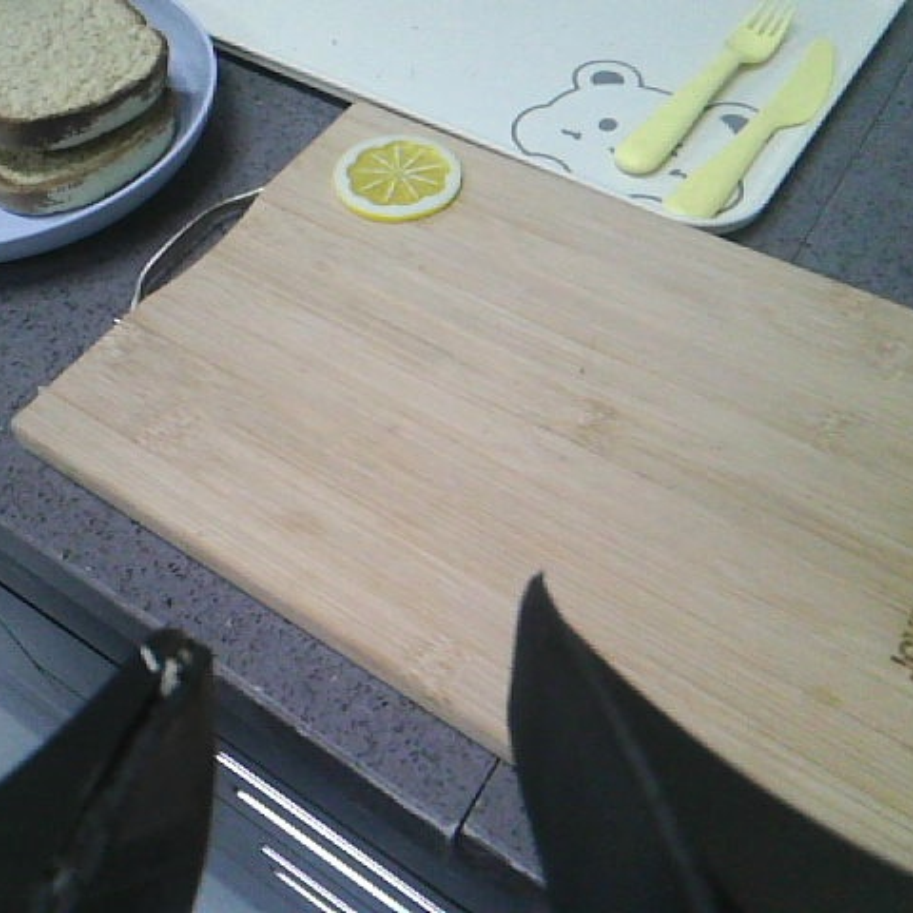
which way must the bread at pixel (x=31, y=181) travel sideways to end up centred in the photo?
right
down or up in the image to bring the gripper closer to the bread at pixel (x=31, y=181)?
up
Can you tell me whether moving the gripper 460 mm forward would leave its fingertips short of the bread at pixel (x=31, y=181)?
no
